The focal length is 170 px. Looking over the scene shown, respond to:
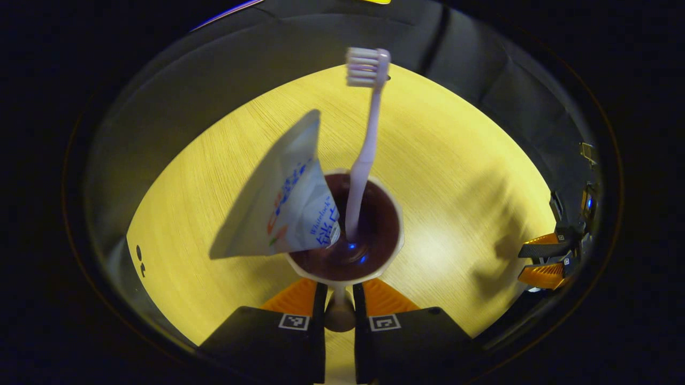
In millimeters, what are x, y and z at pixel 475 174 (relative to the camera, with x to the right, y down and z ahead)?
(217, -41, 214)

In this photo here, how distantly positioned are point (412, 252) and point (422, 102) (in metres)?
0.315

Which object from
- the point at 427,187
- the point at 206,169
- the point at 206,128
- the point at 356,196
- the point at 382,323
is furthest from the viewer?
the point at 206,128

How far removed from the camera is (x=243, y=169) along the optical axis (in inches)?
9.12

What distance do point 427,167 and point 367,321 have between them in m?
0.225

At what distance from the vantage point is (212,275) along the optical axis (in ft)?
0.572

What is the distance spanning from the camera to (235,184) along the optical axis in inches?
8.80

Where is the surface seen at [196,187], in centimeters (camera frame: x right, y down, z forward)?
(-25.9, -1.9, 22.5)

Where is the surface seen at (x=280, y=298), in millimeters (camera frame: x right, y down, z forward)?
(-40, 75, 87)

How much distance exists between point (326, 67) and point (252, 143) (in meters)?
0.295

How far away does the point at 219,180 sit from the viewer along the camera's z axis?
0.227 meters

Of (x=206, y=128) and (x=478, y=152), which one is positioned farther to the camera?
(x=206, y=128)

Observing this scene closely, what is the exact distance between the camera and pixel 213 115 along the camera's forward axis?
0.825 feet

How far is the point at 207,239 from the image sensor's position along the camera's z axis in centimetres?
19.4

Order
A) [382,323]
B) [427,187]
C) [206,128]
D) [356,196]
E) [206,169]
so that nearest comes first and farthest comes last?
[382,323], [356,196], [427,187], [206,169], [206,128]

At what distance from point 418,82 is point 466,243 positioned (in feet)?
1.353

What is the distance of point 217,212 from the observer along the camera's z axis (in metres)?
0.209

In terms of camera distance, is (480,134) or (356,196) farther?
(480,134)

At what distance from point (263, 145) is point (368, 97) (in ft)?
0.708

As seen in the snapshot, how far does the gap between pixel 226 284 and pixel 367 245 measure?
0.213 metres

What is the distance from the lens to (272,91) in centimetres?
29.7

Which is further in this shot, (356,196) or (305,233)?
(356,196)

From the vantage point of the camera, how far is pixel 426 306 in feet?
0.507
